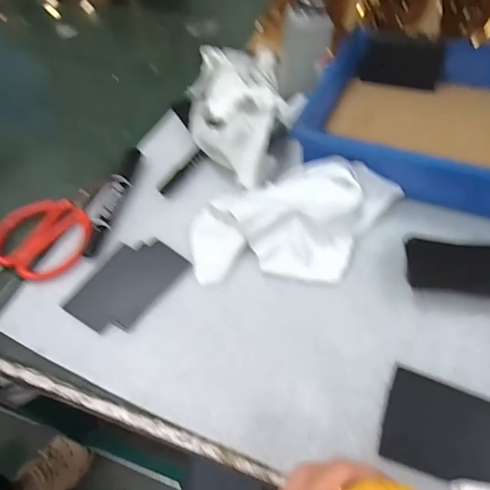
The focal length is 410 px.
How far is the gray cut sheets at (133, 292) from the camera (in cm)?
39.6
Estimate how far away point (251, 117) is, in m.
0.47
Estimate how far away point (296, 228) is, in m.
0.38
